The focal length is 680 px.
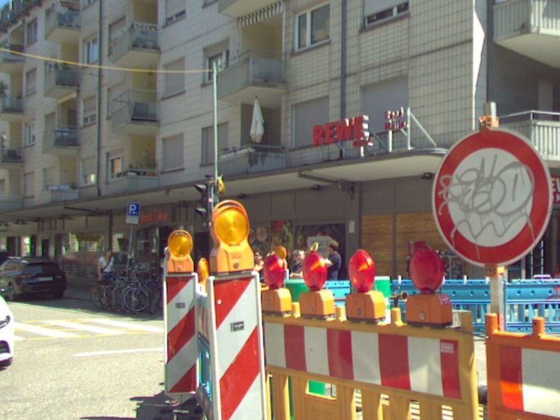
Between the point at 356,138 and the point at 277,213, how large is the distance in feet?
19.1

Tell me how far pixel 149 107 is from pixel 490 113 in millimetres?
15202

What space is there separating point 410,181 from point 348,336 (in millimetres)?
4920

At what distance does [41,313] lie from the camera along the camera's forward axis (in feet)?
70.8

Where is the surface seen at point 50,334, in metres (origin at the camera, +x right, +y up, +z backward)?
(-4.86, -2.60, -14.97)

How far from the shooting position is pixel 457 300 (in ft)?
39.0

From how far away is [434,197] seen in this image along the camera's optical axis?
16.2 metres

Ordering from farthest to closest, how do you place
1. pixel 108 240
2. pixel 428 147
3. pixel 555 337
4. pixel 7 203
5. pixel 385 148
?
1. pixel 7 203
2. pixel 108 240
3. pixel 385 148
4. pixel 428 147
5. pixel 555 337

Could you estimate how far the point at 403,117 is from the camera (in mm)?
14707

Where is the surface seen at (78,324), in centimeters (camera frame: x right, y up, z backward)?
(-504, -283, -1765)

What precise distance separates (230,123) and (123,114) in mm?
5827

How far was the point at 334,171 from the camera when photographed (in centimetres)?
1637

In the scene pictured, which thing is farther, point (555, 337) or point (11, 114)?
point (11, 114)

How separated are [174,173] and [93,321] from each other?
298 inches

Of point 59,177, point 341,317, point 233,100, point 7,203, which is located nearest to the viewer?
point 341,317

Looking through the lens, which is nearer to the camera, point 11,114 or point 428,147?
point 428,147

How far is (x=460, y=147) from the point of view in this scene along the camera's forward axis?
15162 millimetres

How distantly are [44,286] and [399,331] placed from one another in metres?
20.9

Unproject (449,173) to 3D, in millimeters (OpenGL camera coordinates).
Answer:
(3955, 819, -15621)

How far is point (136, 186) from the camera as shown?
2639 centimetres

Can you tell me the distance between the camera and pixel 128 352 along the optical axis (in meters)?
11.5

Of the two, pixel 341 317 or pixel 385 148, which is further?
pixel 385 148

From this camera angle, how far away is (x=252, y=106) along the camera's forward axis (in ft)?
67.0
